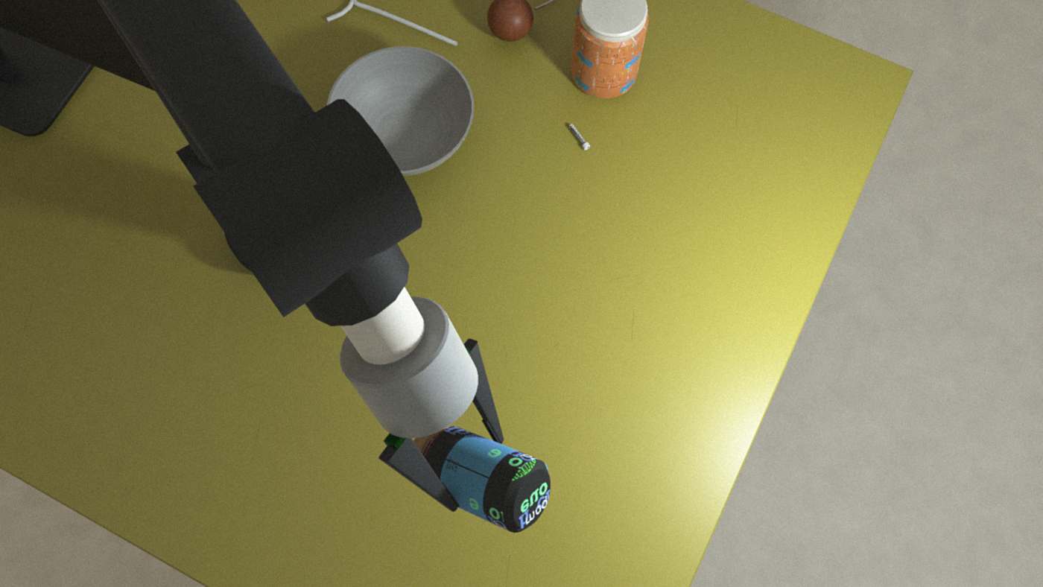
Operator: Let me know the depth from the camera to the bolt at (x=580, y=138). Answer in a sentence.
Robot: The camera's distance to the bolt at (x=580, y=138) comes out to 1.23 metres.
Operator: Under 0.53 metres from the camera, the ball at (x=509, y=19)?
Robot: No.
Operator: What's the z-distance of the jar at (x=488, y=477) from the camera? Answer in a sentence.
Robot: From the lens, the jar at (x=488, y=477) is about 0.74 metres away.
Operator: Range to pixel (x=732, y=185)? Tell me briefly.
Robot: The depth of pixel (x=732, y=185) is 1.21 metres.
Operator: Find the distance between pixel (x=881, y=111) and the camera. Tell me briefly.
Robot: Along the camera's viewing axis, pixel (x=881, y=111) is 1.25 metres out.
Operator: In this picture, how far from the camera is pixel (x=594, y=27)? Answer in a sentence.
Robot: From the viewpoint of this photo, pixel (x=594, y=27) is 1.13 metres away.
